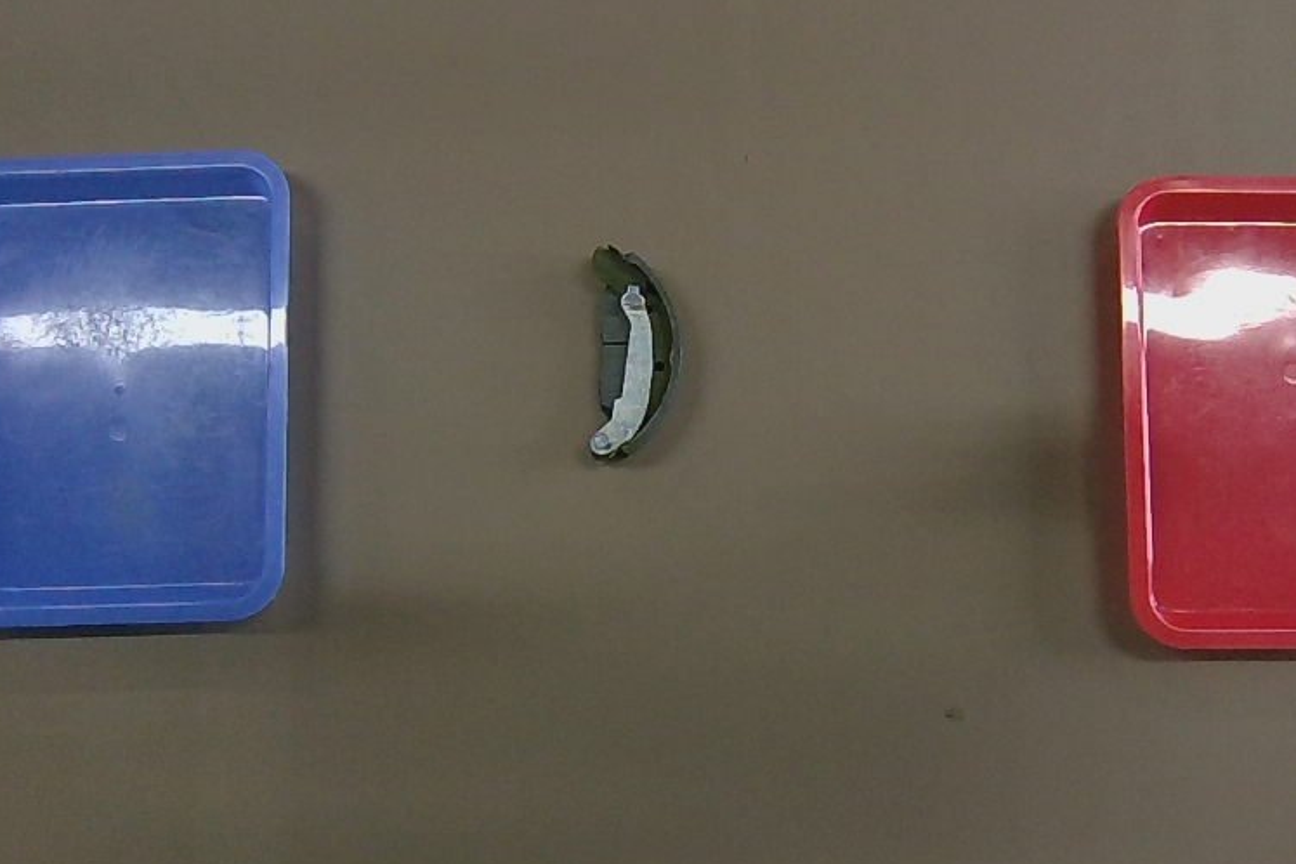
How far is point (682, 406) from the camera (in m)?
0.86
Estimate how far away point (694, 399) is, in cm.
85.7
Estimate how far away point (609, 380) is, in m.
0.85
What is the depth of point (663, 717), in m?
0.84
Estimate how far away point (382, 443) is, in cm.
85.5
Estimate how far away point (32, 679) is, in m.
0.84
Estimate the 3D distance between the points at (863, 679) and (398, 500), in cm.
35.5
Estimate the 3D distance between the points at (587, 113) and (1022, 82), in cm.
32.5
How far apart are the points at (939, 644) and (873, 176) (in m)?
0.34
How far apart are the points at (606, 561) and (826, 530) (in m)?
0.16
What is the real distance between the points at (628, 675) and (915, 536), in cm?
22.6
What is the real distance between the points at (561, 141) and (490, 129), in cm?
5.4
